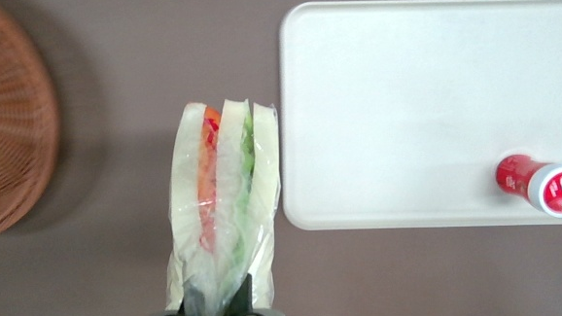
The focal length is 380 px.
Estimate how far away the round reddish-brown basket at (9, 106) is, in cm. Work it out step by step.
Real size ≈ 22.9 cm
Edges: (9, 17), (9, 227)
Size in the image = 227 − 17 = 210 px
Distance from the camera = focal length × real size ÷ size in the image = 380 × 22.9 ÷ 210 = 41.4 cm
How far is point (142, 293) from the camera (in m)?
0.51
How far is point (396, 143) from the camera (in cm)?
45.9
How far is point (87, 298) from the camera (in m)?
0.51
